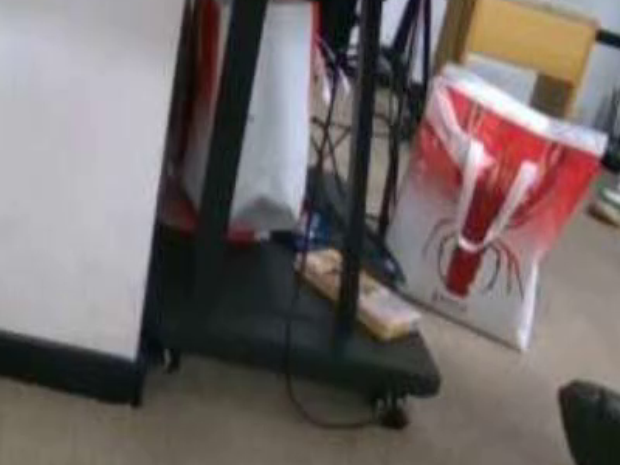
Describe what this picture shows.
A blurry indoor view shows a black wheeled stand with things on its base, a white panel on the left and a red and white bag on the floor to the right.
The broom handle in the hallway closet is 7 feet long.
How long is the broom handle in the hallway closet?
The broom handle is 7 feet long.
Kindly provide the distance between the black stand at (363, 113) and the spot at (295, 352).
Roughly 248 mm.
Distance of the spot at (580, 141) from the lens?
About 1366 mm from the camera.
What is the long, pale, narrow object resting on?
The base of the black stand
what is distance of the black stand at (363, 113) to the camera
I'd estimate 1012 mm.
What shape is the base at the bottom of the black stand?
The base is a flat, roughly rectangular platform.
